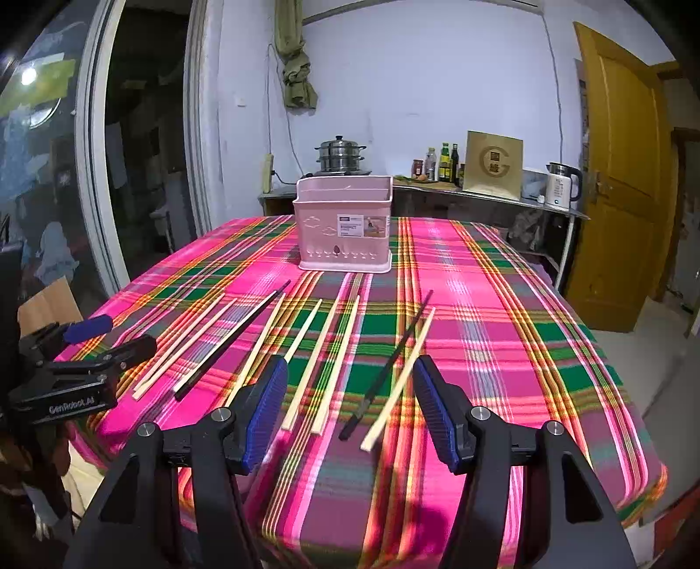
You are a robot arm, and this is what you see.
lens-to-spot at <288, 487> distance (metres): 0.13
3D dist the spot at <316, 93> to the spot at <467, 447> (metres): 2.02
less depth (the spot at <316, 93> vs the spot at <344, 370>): spot at <344, 370>
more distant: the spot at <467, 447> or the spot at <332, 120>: spot at <332, 120>
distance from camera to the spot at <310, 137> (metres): 1.65
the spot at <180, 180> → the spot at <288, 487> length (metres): 2.01
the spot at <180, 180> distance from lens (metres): 1.51
